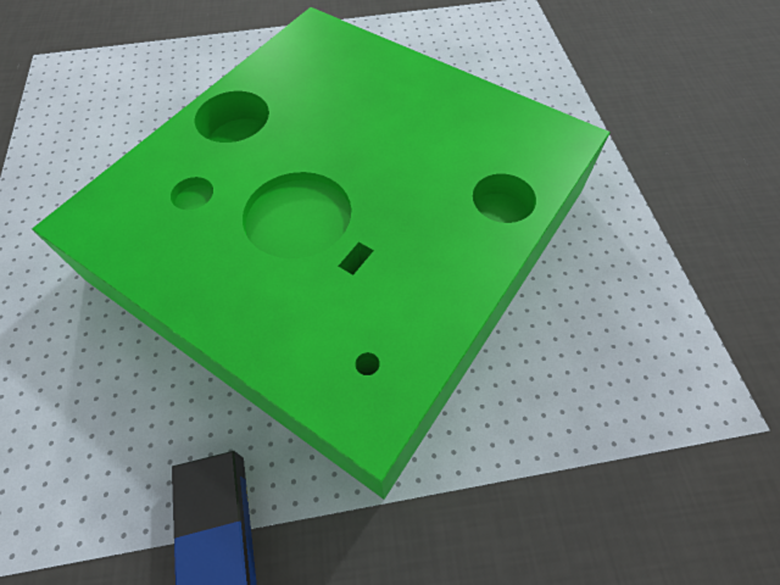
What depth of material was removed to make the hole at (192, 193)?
0.006 meters
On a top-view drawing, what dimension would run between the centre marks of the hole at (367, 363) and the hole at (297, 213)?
0.083 meters
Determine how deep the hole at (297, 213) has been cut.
0.006 meters
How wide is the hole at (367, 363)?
0.010 meters
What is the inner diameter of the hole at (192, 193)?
0.021 meters
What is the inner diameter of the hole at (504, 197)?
0.030 meters
